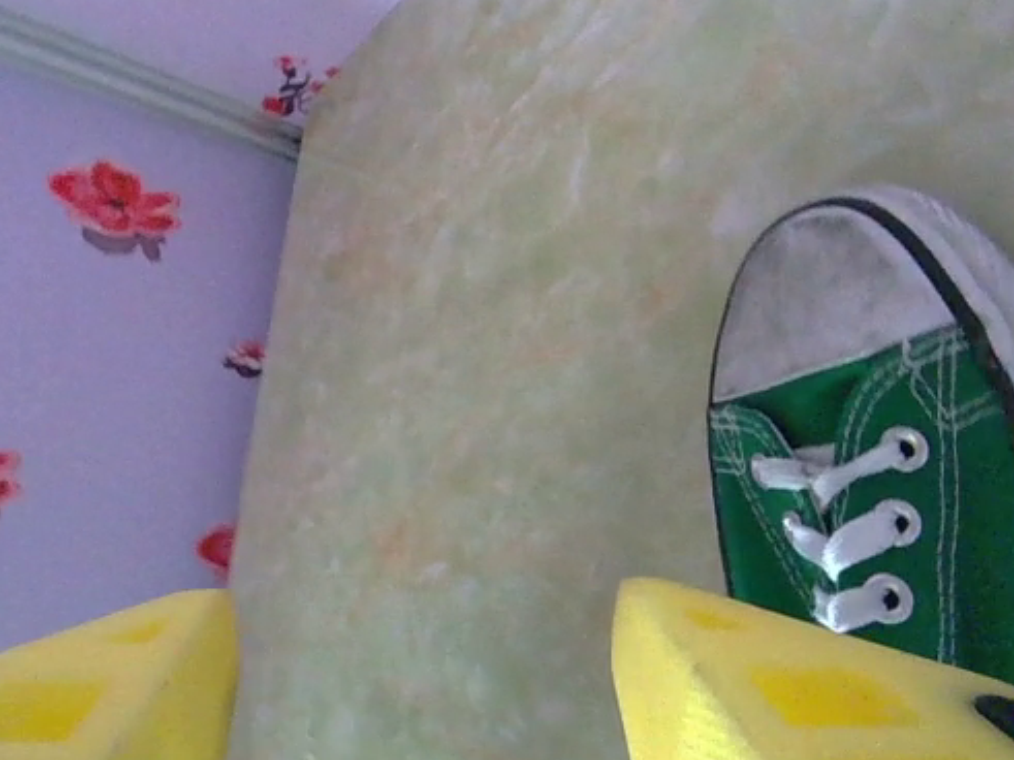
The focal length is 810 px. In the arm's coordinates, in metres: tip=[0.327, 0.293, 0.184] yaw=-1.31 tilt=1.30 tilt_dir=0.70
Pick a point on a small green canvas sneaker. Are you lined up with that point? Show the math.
Small green canvas sneaker: at (889, 395)
Going straight down, the gripper lands: right of the picture
Offset right in the picture: about 0.002 m
Offset up in the picture: about 0.064 m
Picture right, in the arm's axes = (cos(yaw), sin(yaw)) = (cos(-1.31), sin(-1.31)) = (0.258, -0.966)
Picture up, in the arm's axes = (-sin(yaw), cos(yaw)) = (0.966, 0.258)
Move = offset right * picture right + offset up * picture up = 0.002 * (0.258, -0.966) + 0.064 * (0.966, 0.258) = (0.062, 0.015) m
Goal = tip + move = (0.327, 0.293) + (0.062, 0.015) = (0.389, 0.308) m
Distance to move = sqrt(0.062^2 + 0.015^2) = 0.064 m
Lined up (within 0.02 m)? 0.064 >= 0.02, so no
